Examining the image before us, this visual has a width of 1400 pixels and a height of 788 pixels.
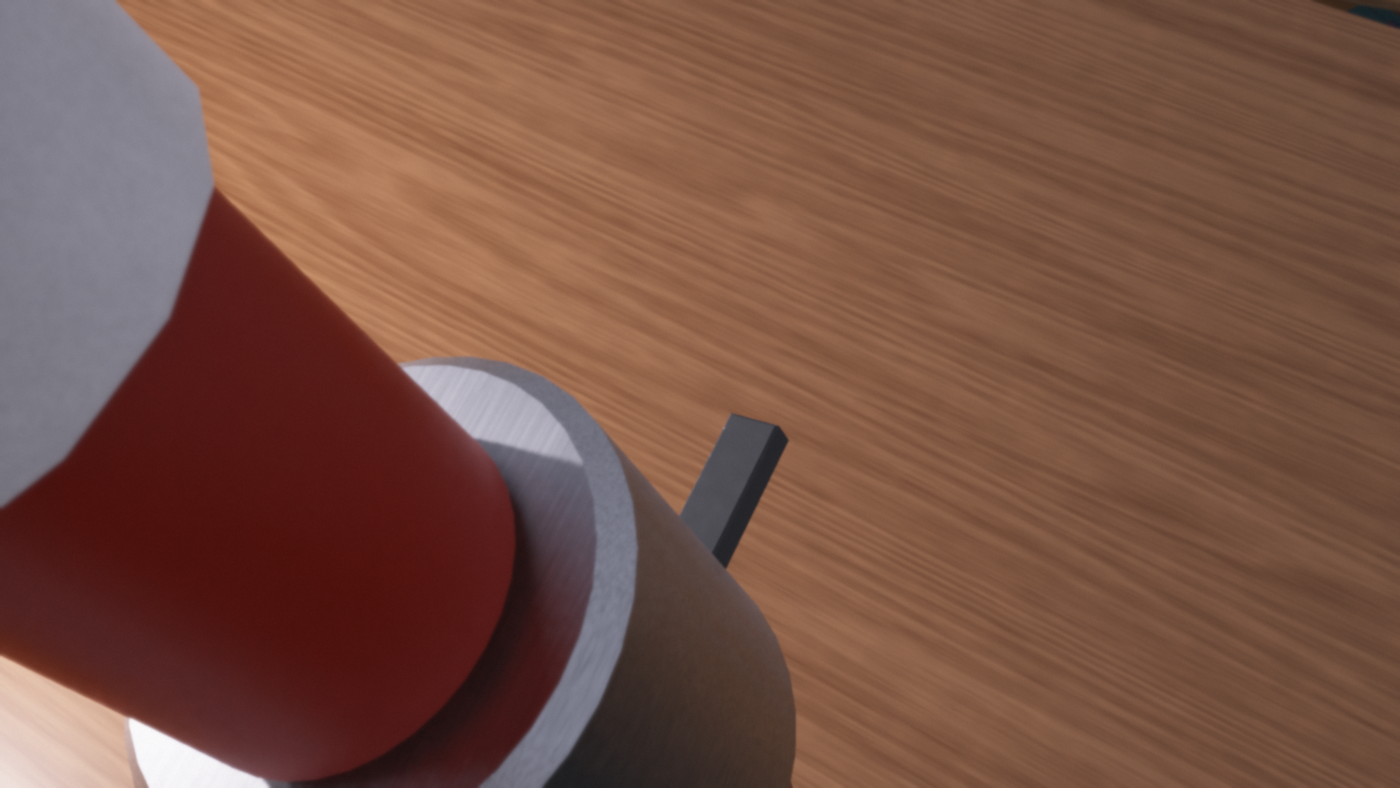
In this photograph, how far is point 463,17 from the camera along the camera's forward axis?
0.721 metres

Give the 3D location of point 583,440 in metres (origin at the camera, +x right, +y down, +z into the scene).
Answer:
(-0.014, 0.006, 0.175)

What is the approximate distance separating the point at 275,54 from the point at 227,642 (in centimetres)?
62.3

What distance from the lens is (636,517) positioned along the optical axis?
17.1 cm

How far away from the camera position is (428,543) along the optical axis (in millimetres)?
150

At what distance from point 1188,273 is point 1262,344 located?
0.144ft

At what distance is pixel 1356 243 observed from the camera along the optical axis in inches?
24.00

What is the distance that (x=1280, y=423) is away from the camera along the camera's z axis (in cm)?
55.4

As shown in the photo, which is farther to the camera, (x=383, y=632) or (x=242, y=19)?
(x=242, y=19)

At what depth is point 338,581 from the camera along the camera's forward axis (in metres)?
0.140

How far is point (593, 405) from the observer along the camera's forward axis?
0.570 meters

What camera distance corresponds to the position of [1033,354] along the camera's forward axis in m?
0.579

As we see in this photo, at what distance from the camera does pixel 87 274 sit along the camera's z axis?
10.5 centimetres

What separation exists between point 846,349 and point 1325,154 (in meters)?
0.239

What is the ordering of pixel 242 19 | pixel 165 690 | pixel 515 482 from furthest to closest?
pixel 242 19 > pixel 515 482 > pixel 165 690

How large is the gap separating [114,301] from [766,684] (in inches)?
4.62

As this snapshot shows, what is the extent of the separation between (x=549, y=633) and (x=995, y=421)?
0.418 m

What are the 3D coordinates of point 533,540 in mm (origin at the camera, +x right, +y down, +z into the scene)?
(-19, 17, 169)

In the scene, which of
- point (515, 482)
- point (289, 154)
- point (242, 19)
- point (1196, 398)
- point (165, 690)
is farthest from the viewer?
point (242, 19)

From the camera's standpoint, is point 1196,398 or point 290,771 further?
point 1196,398

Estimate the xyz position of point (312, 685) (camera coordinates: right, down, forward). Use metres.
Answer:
(-0.038, 0.029, 0.145)

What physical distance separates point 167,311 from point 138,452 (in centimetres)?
1.4
